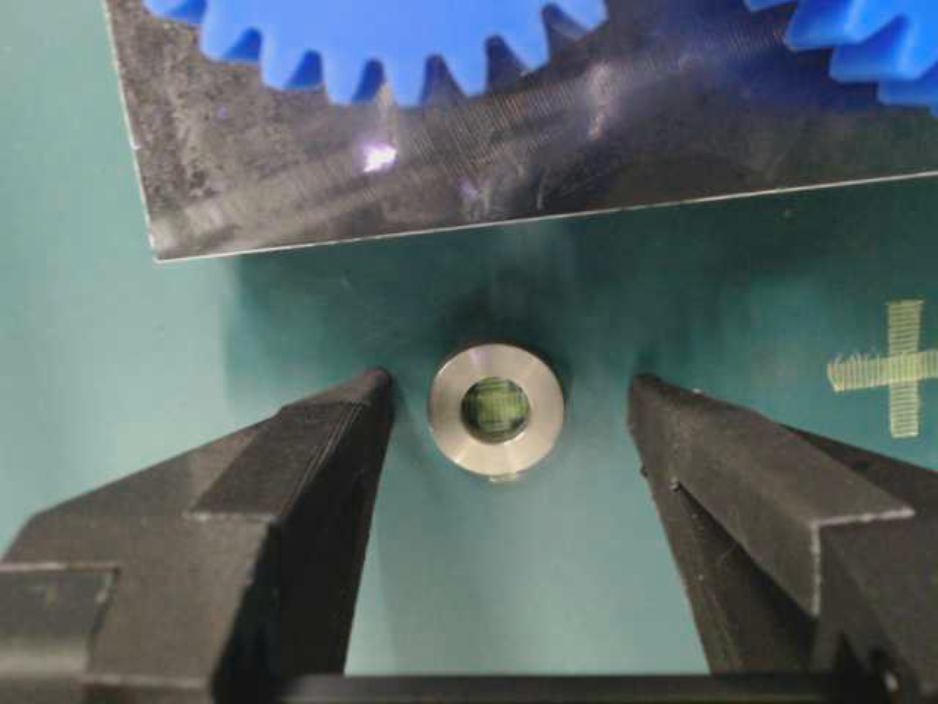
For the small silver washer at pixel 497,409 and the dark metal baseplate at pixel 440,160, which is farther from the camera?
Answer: small silver washer
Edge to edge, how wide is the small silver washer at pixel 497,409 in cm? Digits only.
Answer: 2.3
